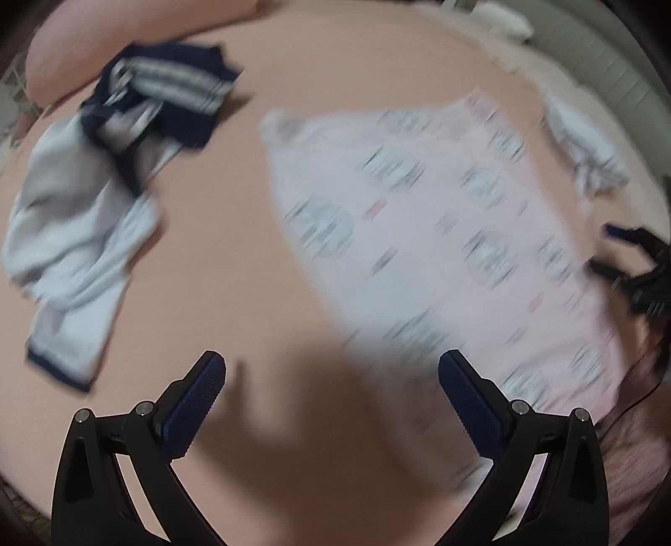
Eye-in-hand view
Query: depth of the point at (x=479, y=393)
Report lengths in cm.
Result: It's about 7.0 centimeters away.
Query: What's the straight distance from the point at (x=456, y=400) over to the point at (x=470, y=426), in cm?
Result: I get 1.6 centimeters.
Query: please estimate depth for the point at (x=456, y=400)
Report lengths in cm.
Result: Looks like 8.6 centimeters.
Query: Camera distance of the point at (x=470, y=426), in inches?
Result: 2.8 inches.
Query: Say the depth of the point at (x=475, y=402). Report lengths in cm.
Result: About 7.0 centimeters.
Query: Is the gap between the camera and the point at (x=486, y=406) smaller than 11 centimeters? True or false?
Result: True.
